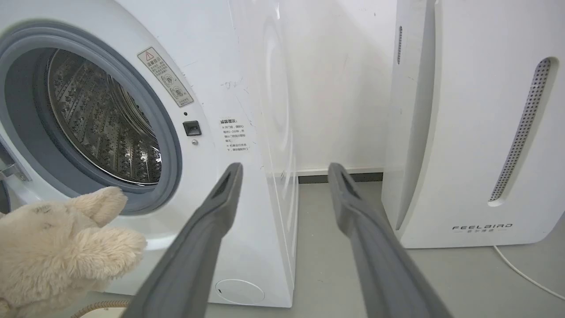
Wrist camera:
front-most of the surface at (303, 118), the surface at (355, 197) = surface at (355, 197)
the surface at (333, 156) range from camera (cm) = 87.6
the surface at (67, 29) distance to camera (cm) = 26.8
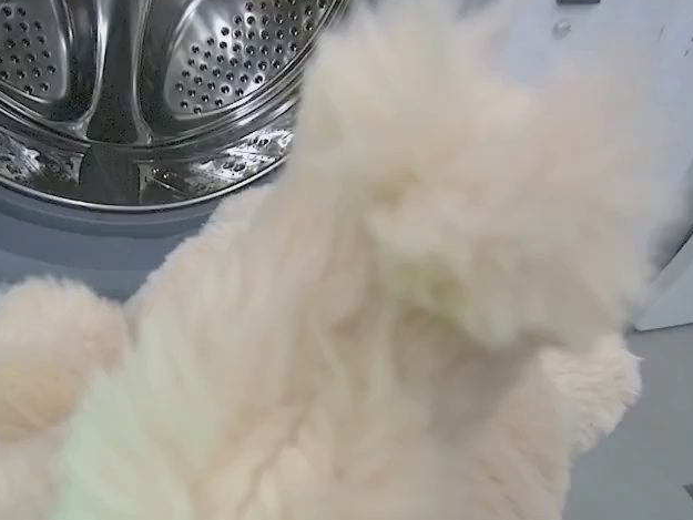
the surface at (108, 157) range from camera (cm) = 37.5
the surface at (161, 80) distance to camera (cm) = 38.8
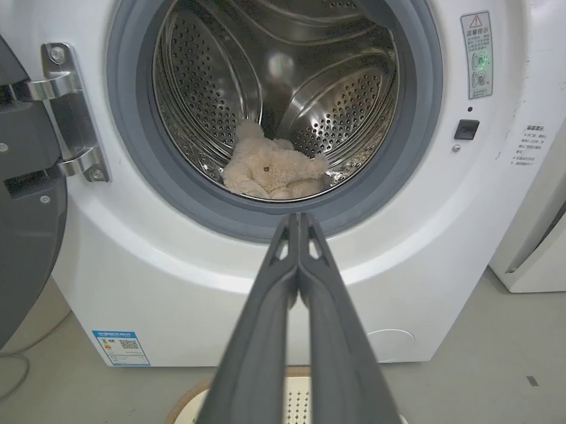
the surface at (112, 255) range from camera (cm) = 38.2
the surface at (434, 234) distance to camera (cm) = 36.2
